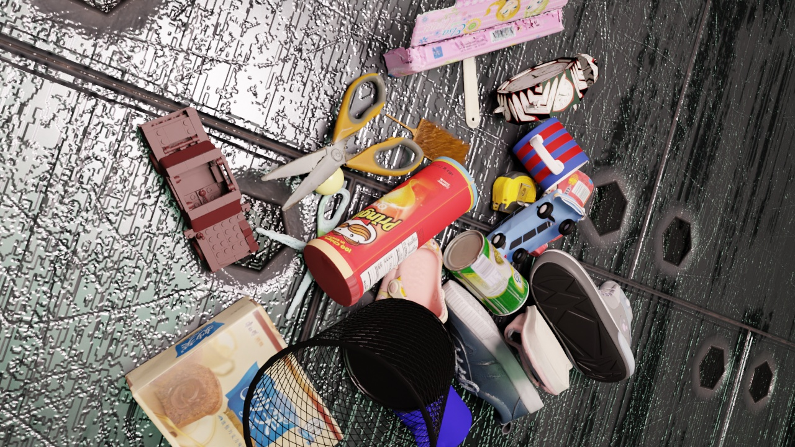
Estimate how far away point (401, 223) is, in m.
0.644
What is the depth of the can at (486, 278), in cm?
78.6
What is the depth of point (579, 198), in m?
0.816
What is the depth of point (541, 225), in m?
0.757
